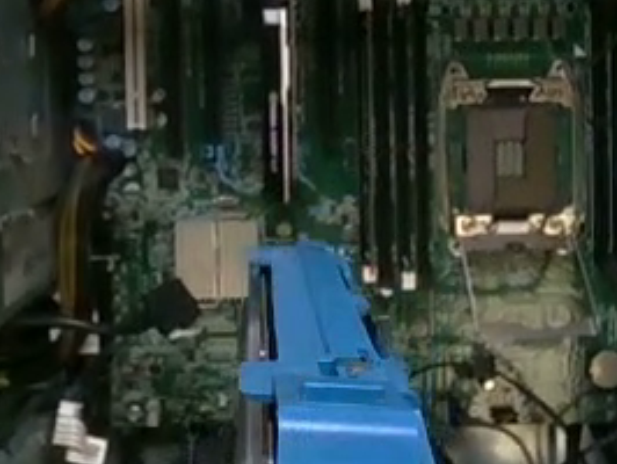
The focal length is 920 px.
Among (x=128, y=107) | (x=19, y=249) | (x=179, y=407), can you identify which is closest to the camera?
(x=19, y=249)

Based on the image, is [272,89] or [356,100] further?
[356,100]

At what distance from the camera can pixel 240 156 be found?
0.491 meters

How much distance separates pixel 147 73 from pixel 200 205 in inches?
3.03

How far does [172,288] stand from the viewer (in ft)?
1.437

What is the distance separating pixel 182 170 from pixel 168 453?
15.7 centimetres

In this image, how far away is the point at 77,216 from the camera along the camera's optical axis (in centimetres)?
40.9

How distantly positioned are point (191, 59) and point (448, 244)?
17.0 cm

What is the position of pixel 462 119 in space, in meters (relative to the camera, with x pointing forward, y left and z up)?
(0.491, -0.082, 0.061)

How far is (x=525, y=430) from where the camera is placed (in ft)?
1.751

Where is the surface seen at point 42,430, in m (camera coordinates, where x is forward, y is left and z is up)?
(0.441, 0.127, -0.094)

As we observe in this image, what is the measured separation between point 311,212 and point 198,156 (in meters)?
0.068

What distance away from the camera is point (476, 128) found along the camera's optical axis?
0.491m

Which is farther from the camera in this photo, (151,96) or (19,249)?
(151,96)

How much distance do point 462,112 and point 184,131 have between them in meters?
0.149

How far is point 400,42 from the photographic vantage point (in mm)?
480

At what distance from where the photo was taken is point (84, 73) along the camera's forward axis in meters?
0.478

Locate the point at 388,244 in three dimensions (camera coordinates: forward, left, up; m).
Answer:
(0.491, -0.042, -0.006)

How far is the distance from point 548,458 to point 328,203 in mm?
191

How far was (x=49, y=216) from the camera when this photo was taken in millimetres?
457

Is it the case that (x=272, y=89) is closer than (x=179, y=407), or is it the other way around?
(x=272, y=89)

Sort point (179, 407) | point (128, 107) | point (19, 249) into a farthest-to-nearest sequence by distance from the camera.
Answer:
point (179, 407) > point (128, 107) > point (19, 249)

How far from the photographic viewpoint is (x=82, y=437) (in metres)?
0.448
